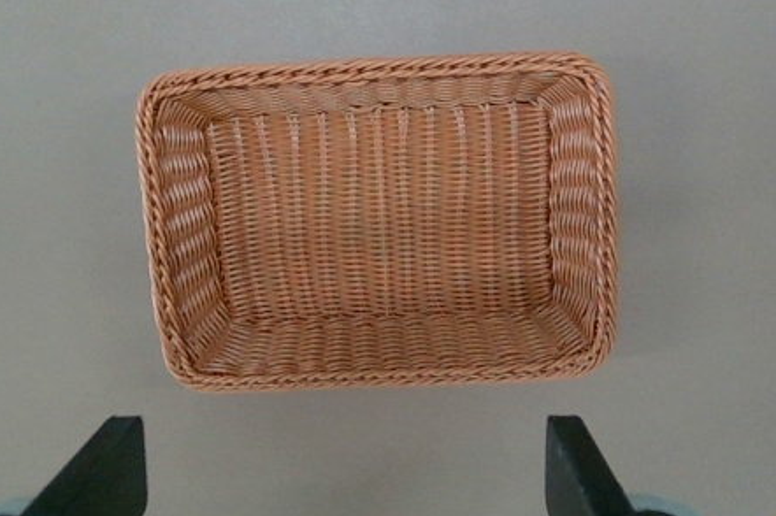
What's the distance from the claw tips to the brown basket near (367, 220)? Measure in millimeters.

389 millimeters

